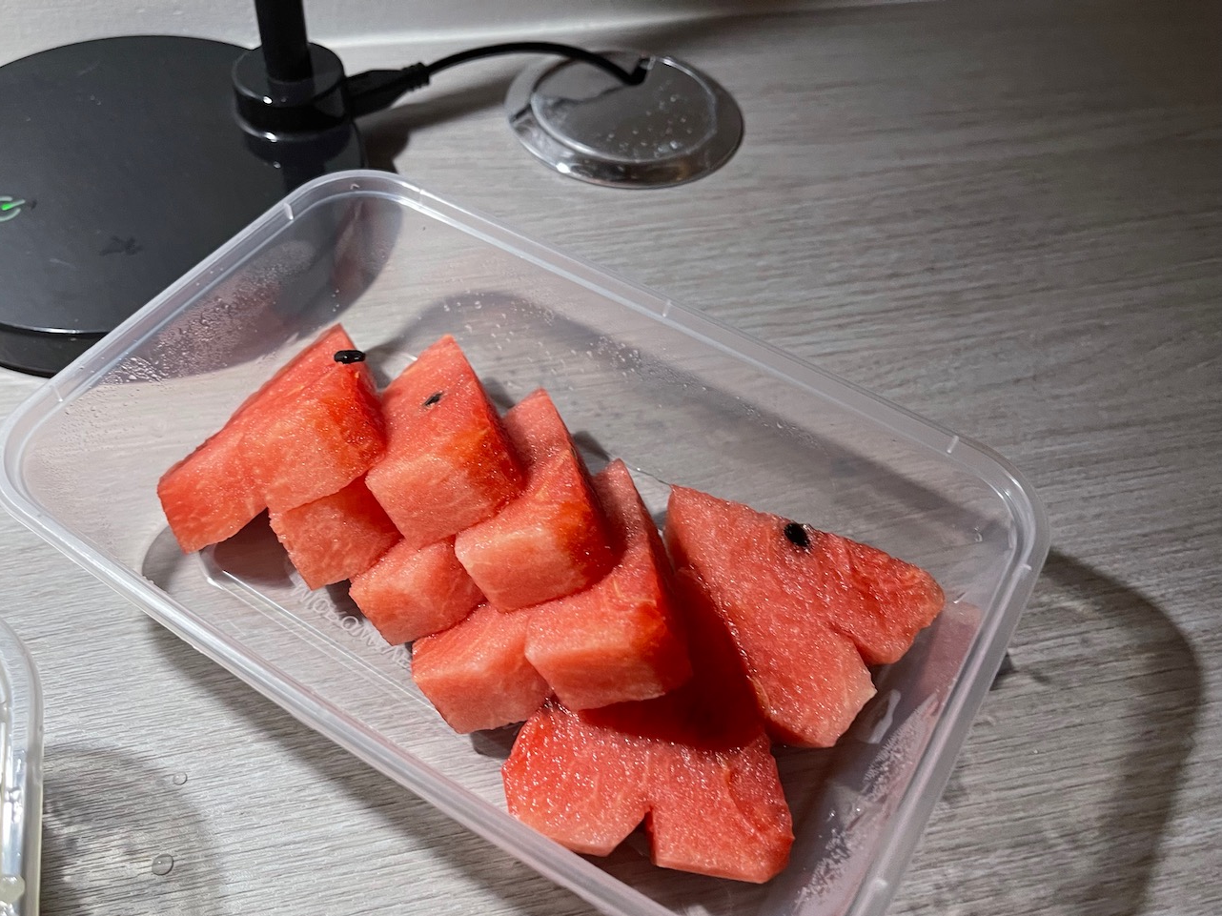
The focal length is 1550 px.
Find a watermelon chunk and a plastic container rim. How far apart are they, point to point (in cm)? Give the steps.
Watermelon chunk: pixel (652, 785), depth ≈ 25.8 cm
Plastic container rim: pixel (438, 785), depth ≈ 24.8 cm
Difference in the image plane ≈ 3.5 cm
Depth difference = 25.8 - 24.8 = 1.0 cm
Distance = sqrt(difference in the image plane^2 + depth difference^2) = sqrt(3.5^2 + 1.0^2) = 3.6 cm
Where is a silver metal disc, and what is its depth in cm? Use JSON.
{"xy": [624, 120], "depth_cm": 39.7}
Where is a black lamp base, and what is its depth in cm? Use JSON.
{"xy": [80, 192], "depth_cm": 34.3}
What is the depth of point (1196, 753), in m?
0.286
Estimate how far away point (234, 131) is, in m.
0.359
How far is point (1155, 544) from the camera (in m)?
0.318
